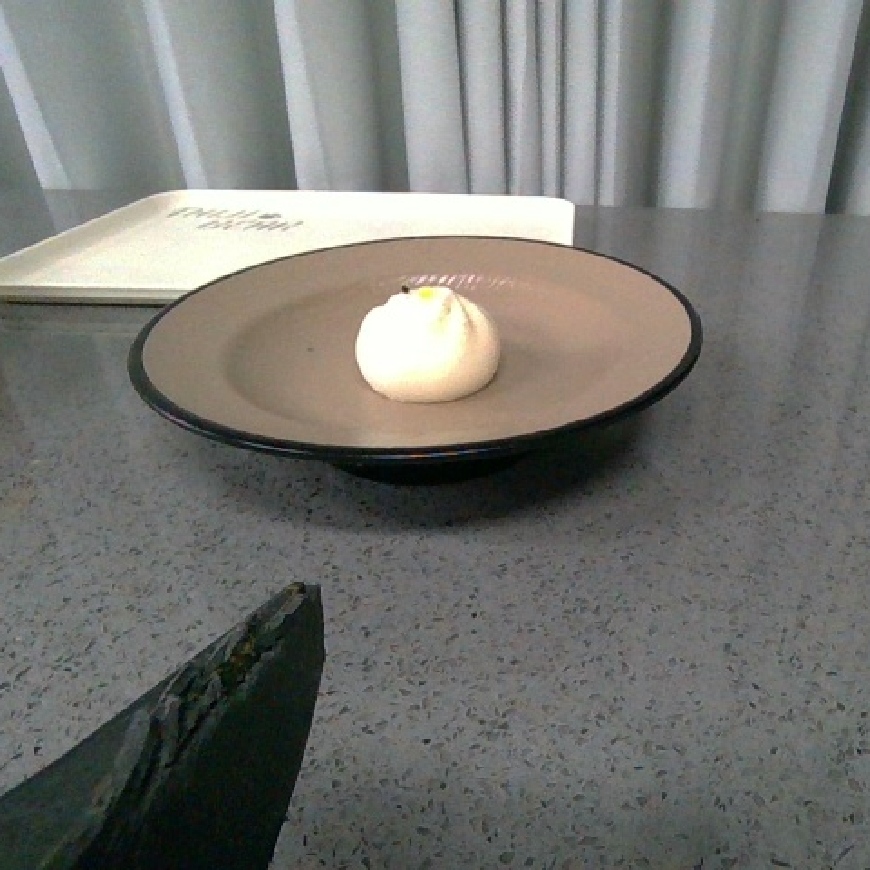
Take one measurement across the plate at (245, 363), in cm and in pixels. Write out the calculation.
Physical size ~ 21.1 cm
Opposite edges: (139, 392), (698, 319)
Size in the image = sqrt((698 - 139)**2 + (392 - 319)**2) = 564 px
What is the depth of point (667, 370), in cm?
26.3
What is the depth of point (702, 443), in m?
0.309
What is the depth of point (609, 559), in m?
0.241
